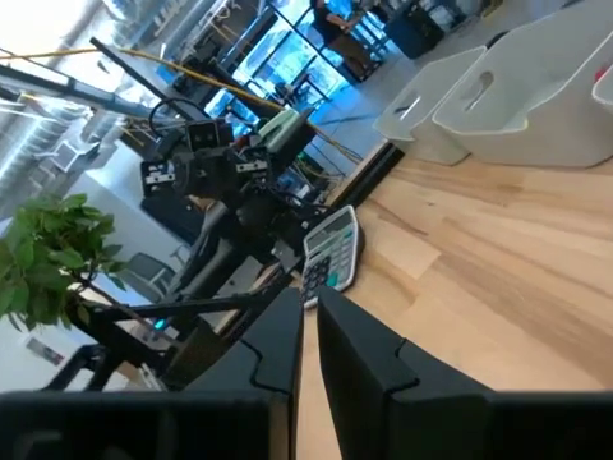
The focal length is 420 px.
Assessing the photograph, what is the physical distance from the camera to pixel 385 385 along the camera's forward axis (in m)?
0.065

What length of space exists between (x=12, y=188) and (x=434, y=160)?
194.51 inches

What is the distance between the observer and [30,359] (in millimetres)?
3743

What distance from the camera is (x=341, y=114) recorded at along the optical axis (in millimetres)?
5435

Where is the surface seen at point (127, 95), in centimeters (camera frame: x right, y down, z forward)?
(-189.6, -142.4, 424.1)

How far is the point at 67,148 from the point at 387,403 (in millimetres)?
5280

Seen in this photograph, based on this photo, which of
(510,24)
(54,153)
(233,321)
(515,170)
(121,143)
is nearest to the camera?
(515,170)

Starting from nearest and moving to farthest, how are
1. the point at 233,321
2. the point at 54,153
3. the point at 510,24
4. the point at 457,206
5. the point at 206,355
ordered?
the point at 457,206 < the point at 206,355 < the point at 233,321 < the point at 510,24 < the point at 54,153

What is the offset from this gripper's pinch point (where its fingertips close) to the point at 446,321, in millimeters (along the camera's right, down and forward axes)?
(123, 63, 273)

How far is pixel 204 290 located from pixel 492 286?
34.92 inches

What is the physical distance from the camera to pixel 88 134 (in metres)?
4.573

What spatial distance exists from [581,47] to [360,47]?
17.052 feet

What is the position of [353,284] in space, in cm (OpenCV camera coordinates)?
(6.2, 7.4, 57.0)

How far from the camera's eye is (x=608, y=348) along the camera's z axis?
26.0 cm

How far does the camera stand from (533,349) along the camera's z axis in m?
0.296

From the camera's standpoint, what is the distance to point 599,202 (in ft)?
1.121

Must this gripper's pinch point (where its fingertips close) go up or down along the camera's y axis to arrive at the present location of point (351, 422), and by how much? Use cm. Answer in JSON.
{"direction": "down", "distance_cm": 1.8}

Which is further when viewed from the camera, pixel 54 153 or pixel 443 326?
pixel 54 153

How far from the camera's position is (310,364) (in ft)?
1.668

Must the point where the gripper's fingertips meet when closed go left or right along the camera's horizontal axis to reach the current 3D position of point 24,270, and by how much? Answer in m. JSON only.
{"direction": "left", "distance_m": 0.371}

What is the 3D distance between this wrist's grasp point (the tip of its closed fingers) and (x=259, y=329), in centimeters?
3.3

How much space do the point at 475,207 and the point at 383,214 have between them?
195 mm

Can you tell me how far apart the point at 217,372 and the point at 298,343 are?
19 millimetres

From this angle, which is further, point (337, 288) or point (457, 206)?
point (337, 288)

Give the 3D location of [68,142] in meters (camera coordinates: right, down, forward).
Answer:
(-2.680, -0.986, 4.459)

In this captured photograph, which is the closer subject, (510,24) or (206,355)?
(206,355)

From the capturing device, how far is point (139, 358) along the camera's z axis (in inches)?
28.82
